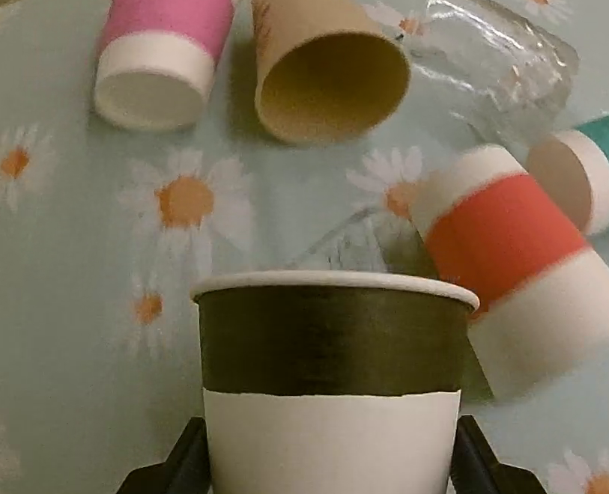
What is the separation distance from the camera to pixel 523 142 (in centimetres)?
21.6

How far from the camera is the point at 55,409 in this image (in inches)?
6.61

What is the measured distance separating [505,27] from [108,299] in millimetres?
224

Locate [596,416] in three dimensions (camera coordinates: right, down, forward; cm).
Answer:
(14.6, 8.1, 18.7)

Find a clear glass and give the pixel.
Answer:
(498, 46)

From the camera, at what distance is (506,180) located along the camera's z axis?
6.53 inches

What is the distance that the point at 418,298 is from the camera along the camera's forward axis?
0.091m

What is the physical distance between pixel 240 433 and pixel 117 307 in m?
0.120

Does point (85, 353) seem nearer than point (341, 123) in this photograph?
Yes

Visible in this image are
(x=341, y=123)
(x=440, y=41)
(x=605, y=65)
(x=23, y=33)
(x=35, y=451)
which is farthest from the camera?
(x=605, y=65)

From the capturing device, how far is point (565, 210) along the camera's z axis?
199 mm

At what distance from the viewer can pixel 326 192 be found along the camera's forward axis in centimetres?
21.9

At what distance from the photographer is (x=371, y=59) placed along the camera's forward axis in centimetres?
20.7

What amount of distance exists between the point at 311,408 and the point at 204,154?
16.5cm

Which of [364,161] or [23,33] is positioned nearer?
[364,161]

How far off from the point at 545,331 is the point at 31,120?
0.885 ft

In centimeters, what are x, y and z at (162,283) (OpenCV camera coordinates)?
(-6.2, 1.5, 19.4)

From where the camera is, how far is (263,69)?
186mm
